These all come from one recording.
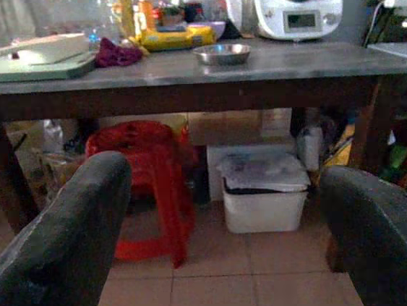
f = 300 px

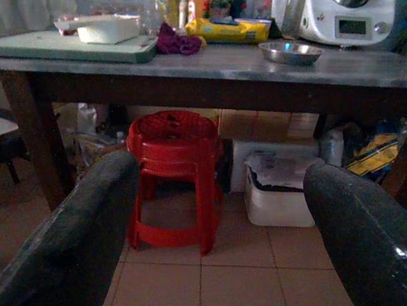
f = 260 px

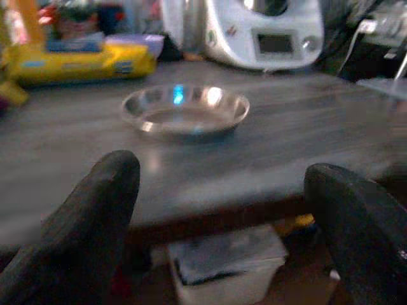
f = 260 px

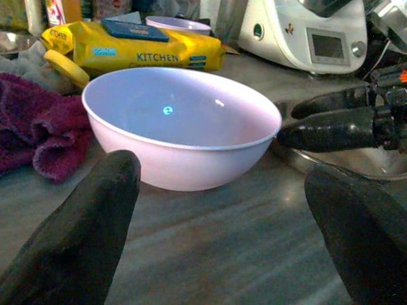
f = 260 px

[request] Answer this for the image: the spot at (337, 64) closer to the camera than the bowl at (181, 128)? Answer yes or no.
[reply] no
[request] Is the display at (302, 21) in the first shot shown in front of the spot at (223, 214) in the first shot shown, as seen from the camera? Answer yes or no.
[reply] yes
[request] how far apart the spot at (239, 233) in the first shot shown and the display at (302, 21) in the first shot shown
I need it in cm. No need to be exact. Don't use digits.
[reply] eighty-one centimetres
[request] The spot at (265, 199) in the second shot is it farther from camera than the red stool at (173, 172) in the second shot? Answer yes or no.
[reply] yes
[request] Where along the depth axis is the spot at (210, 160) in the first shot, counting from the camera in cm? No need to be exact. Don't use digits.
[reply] one hundred twenty-five centimetres
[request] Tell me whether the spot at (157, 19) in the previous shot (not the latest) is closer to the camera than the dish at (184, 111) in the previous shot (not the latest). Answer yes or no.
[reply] no
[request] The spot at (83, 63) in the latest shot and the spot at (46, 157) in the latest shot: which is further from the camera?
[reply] the spot at (83, 63) in the latest shot
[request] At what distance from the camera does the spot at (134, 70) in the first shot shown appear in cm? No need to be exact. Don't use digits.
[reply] seventy-two centimetres
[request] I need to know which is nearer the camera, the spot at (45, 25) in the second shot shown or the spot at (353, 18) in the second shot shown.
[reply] the spot at (353, 18) in the second shot shown
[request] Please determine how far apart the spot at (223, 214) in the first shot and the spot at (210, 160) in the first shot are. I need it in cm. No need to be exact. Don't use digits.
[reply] twenty-five centimetres
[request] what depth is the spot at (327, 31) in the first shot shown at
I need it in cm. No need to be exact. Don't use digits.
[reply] ninety-three centimetres
